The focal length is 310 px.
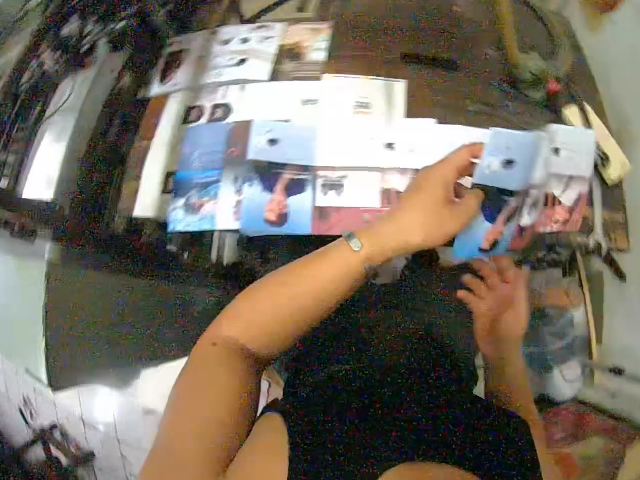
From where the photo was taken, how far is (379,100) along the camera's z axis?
0.502m

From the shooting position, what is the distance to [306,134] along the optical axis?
476 mm

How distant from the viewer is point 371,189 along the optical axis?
1.506 ft

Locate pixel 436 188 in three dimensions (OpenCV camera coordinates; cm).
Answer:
(11.6, -5.3, 29.6)

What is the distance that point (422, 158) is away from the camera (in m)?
0.451

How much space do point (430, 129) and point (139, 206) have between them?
0.525 meters

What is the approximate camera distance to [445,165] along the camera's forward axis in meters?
0.295

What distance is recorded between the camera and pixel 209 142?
1.651ft

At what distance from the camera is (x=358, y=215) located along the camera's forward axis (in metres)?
0.469

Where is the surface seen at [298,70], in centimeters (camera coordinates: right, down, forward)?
(-4.9, -31.6, 52.4)

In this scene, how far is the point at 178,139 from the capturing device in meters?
0.517

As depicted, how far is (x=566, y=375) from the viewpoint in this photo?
0.668m

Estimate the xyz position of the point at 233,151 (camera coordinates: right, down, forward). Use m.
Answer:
(-0.146, -0.145, 0.492)
